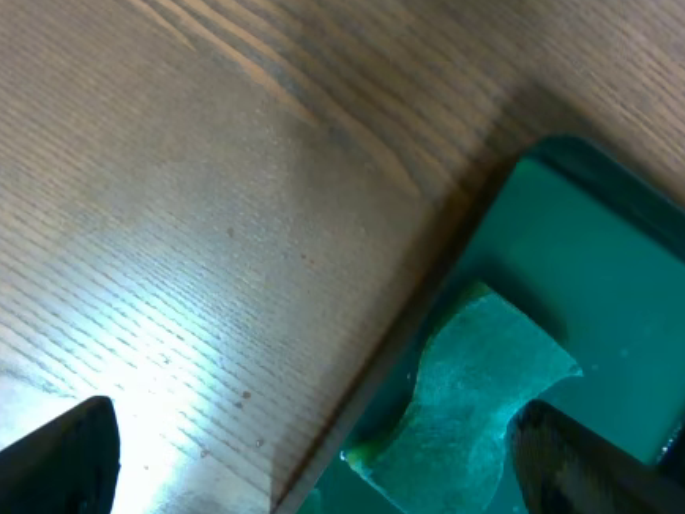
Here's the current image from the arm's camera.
forward gap from the jaw tips along the approach axis to the green sponge (centimetres) ... 13.3
the green sponge left/right of gripper ... right
